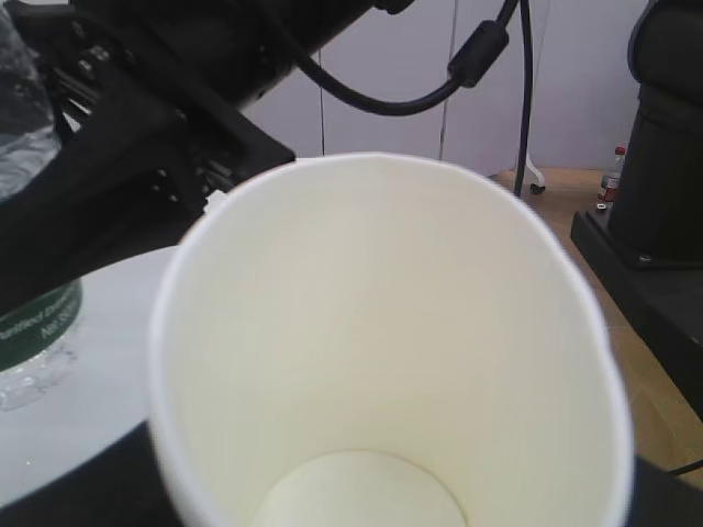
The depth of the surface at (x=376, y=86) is 188.7 centimeters.
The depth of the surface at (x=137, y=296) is 36.5 centimeters.
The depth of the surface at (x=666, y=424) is 133.5 centimeters.
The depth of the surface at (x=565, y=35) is 212.6 centimeters.
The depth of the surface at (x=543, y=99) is 225.7 centimeters.
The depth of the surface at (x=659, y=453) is 126.5 centimeters.
